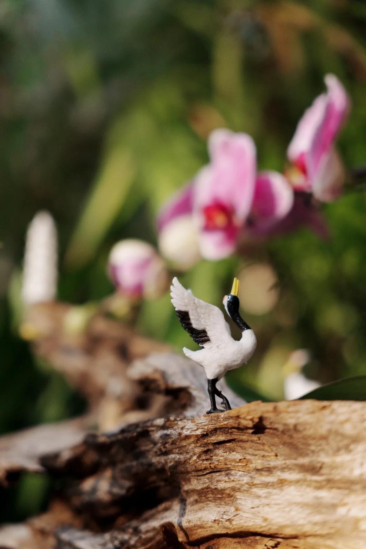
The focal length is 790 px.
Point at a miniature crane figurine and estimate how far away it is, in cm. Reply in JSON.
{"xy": [213, 336], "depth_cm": 21.4}
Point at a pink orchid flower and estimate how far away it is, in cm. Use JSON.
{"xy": [222, 203], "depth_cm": 30.7}
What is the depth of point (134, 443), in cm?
23.4
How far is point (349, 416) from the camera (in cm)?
19.3
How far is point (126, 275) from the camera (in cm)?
33.2
